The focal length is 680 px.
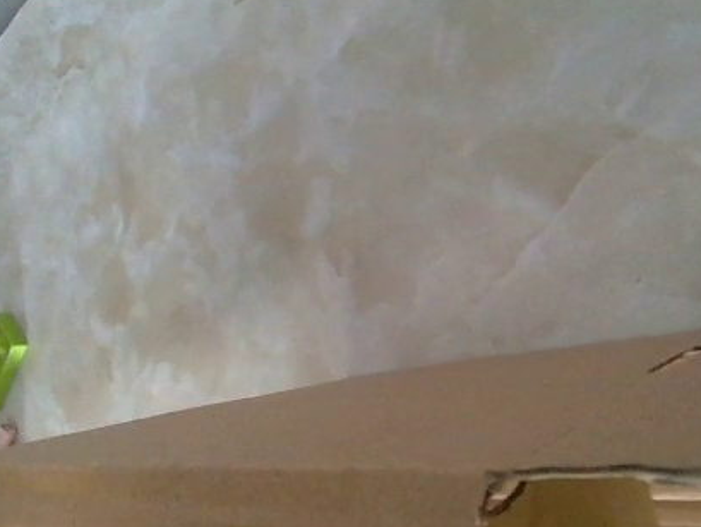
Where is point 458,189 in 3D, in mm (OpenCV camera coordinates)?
(38, -26, 241)

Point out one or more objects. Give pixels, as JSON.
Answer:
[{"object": "cardboard wall", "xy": [359, 460]}]

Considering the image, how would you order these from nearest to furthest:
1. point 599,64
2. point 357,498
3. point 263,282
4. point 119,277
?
point 357,498 → point 599,64 → point 263,282 → point 119,277

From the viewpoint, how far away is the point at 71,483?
0.370ft

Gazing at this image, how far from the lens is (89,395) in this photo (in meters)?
0.394

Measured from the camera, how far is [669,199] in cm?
19.4

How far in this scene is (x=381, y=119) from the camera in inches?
10.37

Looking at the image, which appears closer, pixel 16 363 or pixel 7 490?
pixel 7 490

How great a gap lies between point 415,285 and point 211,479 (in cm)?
16.7

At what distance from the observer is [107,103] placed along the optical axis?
38.5 cm

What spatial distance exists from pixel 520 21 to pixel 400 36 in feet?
0.161

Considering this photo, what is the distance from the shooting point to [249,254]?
309 millimetres

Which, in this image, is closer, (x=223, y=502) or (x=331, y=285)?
(x=223, y=502)

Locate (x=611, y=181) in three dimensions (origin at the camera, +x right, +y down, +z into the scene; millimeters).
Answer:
(80, -25, 206)

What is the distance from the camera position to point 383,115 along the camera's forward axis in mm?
263

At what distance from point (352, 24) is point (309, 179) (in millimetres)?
62

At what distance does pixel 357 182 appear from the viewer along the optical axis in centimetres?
27.0

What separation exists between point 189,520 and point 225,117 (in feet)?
0.828
